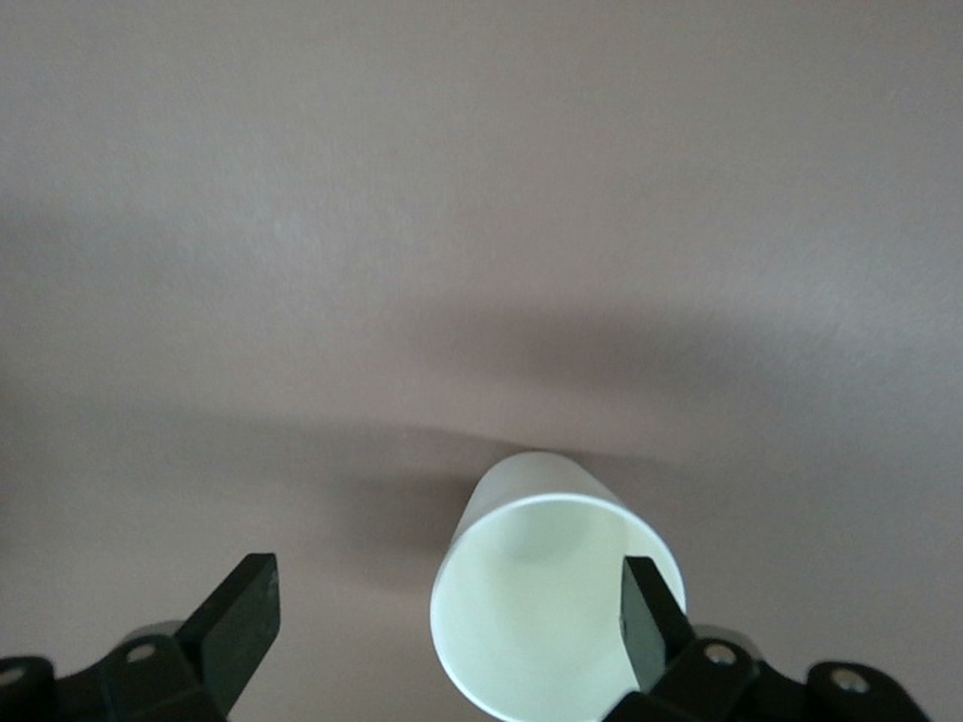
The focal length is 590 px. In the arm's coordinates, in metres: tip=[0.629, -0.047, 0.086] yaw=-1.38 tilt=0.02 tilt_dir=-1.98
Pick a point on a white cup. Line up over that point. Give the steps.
White cup: at (557, 646)
Spot straight below the gripper: (451, 570)
Error right in the image ≈ 0.036 m
Error up in the image ≈ -0.042 m
Image right, in the arm's axes = (cos(yaw), sin(yaw)) = (cos(-1.38), sin(-1.38)) = (0.190, -0.982)
Image up, in the arm's axes = (-sin(yaw), cos(yaw)) = (0.982, 0.190)
Move = error right · image right + error up · image up = 0.036 · (0.190, -0.982) + (-0.042) · (0.982, 0.190) = (-0.034, -0.043) m
Target = tip + move = (0.629, -0.047) + (-0.034, -0.043) = (0.595, -0.090) m
Length of the move = √((-0.034)² + (-0.043)²) = 0.055 m
Lined up before moving (within 0.02 m)? 0.055 ≥ 0.02, so no
